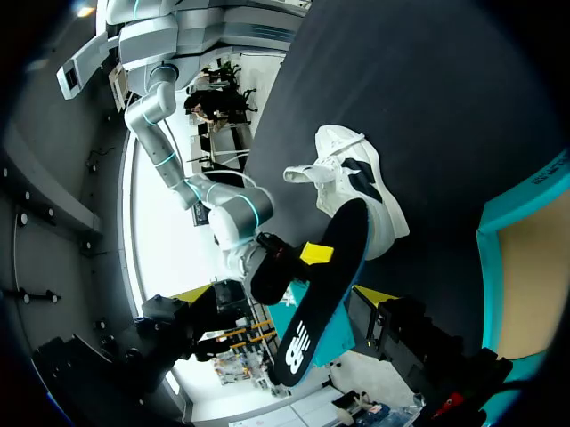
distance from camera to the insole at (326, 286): 8 inches
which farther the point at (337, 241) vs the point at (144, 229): the point at (144, 229)
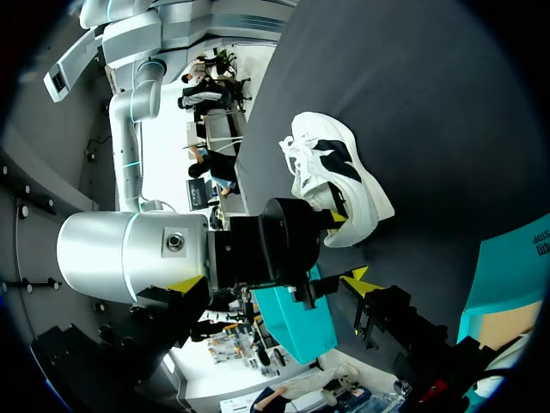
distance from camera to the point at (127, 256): 4 inches
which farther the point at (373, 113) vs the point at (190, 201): the point at (190, 201)
